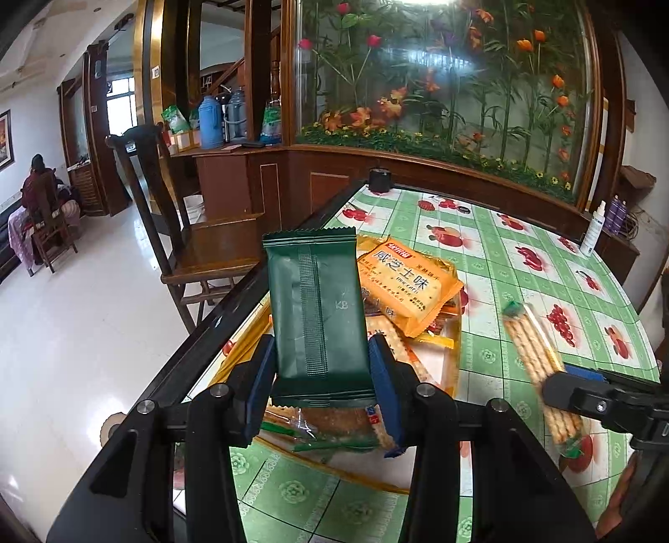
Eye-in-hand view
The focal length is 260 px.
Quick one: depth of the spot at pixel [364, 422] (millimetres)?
Somewhere near 157 millimetres.
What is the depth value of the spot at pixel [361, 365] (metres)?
Looks like 0.109 metres.
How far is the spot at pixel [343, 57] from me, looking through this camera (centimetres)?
100.9 centimetres or so.
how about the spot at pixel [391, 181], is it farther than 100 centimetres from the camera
no
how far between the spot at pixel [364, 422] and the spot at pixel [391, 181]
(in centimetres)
Somewhere around 62.6 centimetres.
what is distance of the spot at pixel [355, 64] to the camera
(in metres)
1.018 metres.
